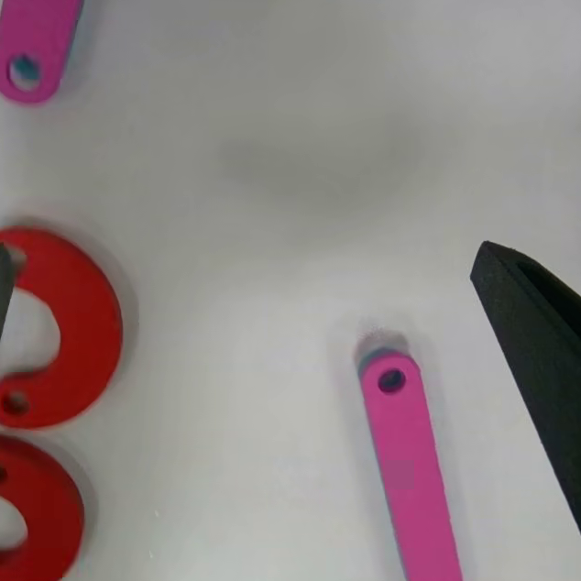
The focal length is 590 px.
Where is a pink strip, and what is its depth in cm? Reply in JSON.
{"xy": [398, 409], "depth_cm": 20.4}
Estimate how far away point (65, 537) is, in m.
0.218
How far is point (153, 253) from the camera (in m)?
0.196
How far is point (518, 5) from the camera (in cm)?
17.7
